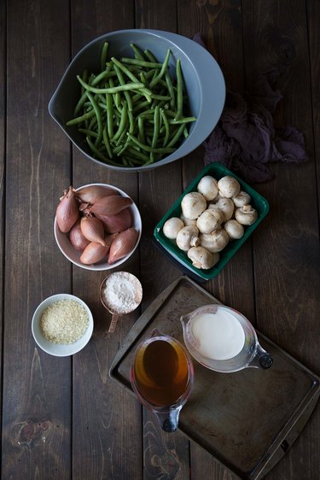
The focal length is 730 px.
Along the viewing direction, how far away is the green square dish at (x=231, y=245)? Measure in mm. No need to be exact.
1198 mm
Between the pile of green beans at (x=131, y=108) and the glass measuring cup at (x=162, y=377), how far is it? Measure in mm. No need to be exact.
425 mm
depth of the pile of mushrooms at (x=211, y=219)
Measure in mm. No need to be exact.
1164 mm
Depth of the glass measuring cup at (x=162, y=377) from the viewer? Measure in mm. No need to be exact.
1119 mm
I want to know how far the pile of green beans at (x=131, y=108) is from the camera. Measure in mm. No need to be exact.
1167 mm
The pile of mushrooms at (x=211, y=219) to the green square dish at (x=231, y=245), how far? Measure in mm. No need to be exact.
64 mm
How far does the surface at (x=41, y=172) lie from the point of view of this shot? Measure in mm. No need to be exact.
1248 mm
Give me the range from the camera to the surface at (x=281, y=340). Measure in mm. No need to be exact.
1226 mm
